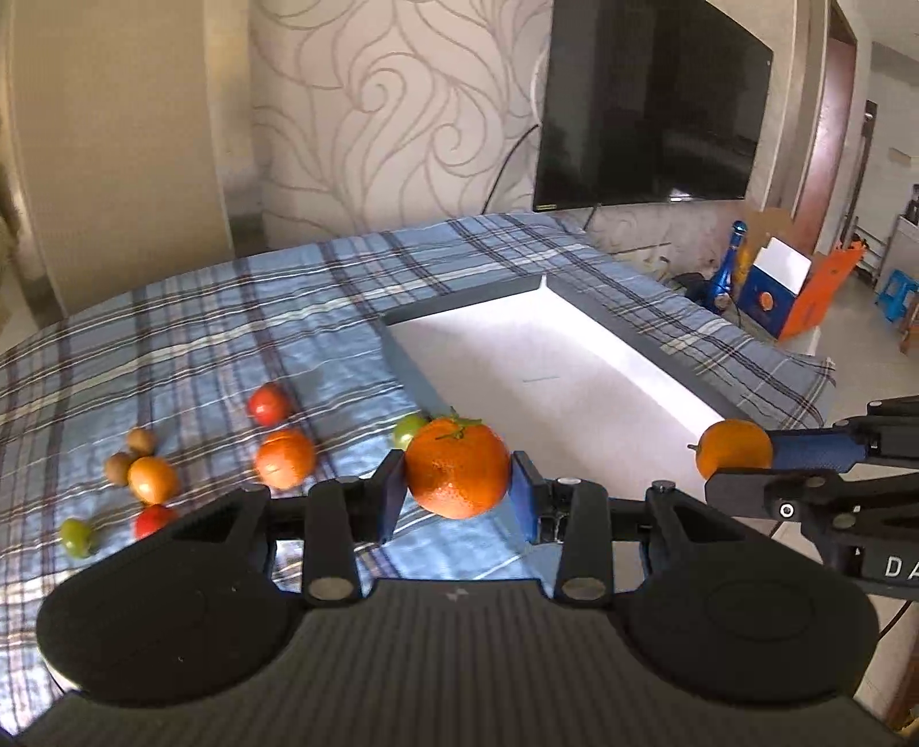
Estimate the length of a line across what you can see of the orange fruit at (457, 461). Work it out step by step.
Actual span ≈ 3.5 cm
Endpoints: (457, 416), (457, 518)
Span in pixels = 518 - 416 = 102 px
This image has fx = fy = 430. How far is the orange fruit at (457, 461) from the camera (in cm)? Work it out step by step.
Distance = focal length · actual span / span in pixels = 430 · 3.5 / 102 = 14.8 cm
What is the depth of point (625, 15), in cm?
54.8
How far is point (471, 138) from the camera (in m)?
0.669
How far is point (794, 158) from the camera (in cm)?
128.7
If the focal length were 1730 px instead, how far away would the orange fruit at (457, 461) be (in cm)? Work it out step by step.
Distance = focal length · actual span / span in pixels = 1730 · 3.5 / 102 = 59.4 cm
